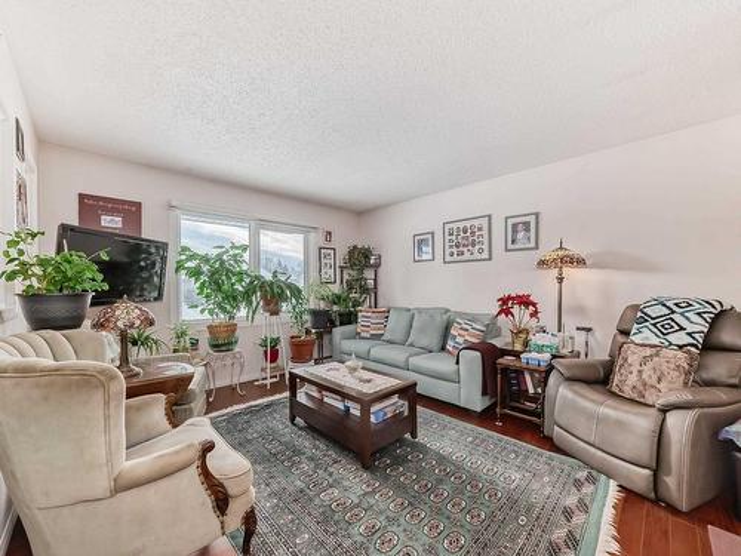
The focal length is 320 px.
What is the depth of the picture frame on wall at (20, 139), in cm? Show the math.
Edge pixels: (18, 118), (21, 161)
Actual size ≈ 25.2 cm
Size in pixels = sqrt((21 - 18)^2 + (161 - 118)^2) = 43 px
Distance = focal length * actual size / size in pixels = 320 * 25.2 / 43 = 187.5 cm
